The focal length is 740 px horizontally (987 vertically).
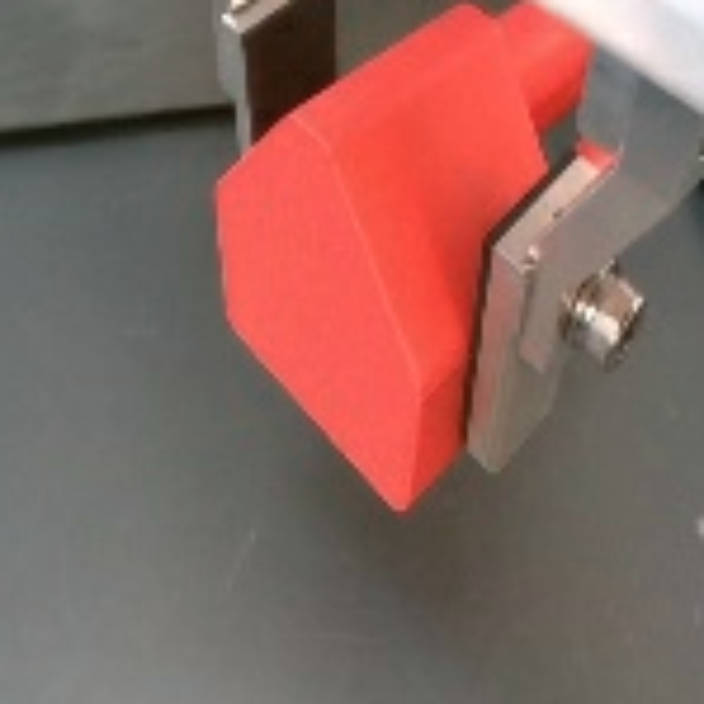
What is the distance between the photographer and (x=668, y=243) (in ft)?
0.852

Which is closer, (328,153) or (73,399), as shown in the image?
(328,153)

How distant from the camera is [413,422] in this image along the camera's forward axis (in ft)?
0.397

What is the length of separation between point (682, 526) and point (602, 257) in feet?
0.395

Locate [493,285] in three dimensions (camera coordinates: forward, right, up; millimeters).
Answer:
(112, 21, 7)

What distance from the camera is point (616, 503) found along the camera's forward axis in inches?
8.11

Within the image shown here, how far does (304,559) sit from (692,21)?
0.482ft

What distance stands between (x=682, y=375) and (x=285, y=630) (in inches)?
5.42

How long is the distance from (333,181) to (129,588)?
0.368ft

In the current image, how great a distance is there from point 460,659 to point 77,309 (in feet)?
0.466

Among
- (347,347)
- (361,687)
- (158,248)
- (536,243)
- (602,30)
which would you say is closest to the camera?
(602,30)

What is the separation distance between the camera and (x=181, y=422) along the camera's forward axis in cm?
21.3

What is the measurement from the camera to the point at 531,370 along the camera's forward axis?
0.121 metres

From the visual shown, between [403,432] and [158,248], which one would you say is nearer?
[403,432]

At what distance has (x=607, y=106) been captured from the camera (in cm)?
10.3

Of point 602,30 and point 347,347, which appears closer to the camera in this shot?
point 602,30

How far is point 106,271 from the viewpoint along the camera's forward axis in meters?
0.242

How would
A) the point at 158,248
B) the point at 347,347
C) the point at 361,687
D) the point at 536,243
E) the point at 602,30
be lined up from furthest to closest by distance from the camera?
1. the point at 158,248
2. the point at 361,687
3. the point at 347,347
4. the point at 536,243
5. the point at 602,30

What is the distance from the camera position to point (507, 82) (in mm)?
131

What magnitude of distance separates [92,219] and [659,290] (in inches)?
7.53

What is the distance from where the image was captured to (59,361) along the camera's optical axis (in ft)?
0.730

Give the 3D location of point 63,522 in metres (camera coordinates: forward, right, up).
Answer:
(0.196, -0.078, -0.035)

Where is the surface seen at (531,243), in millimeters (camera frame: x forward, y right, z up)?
(107, 26, 11)
